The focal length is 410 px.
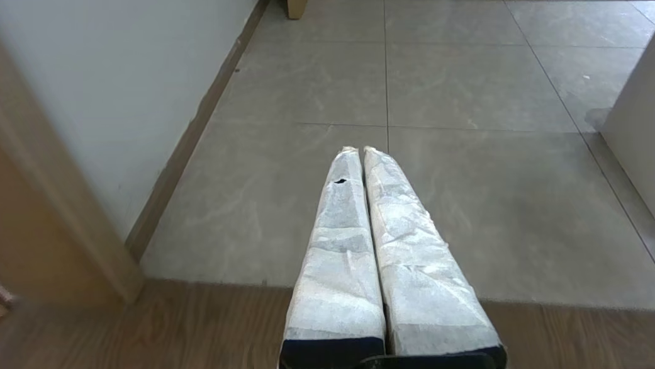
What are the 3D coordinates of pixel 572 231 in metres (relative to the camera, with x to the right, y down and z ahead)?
(0.606, 0.116, 1.012)

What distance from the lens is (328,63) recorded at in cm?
163.8

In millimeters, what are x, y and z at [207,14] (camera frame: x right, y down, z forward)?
(-396, -562, 1343)

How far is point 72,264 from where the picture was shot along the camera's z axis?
784mm

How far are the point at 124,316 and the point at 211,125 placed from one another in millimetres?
677

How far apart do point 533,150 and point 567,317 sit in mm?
550

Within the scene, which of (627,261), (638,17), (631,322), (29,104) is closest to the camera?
(29,104)

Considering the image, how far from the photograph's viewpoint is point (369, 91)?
148.0 centimetres

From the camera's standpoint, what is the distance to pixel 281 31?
1.856 meters

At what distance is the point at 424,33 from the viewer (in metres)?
1.818

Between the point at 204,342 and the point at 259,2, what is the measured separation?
1649 mm

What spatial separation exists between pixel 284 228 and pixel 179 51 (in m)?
0.588

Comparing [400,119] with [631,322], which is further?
[400,119]

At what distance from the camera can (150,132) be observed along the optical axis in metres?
1.022

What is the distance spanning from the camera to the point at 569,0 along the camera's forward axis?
2054mm

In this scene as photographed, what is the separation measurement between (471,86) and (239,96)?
84.5 cm

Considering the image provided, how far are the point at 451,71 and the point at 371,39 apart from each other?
399 millimetres

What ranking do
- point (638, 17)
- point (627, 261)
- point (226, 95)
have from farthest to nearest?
point (638, 17)
point (226, 95)
point (627, 261)

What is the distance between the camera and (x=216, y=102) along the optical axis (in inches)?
56.35

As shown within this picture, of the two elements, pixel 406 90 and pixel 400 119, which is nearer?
pixel 400 119

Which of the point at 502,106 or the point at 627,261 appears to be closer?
the point at 627,261

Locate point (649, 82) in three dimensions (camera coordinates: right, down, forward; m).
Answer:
(0.838, -0.265, 1.064)

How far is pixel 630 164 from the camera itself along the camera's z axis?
3.716 ft
